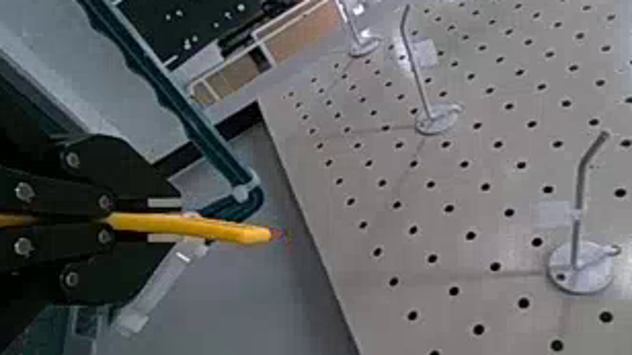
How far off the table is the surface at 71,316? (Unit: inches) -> 3.6 inches.
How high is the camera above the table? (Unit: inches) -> 9.4 inches.
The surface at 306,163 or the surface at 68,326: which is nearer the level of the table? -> The surface at 306,163.
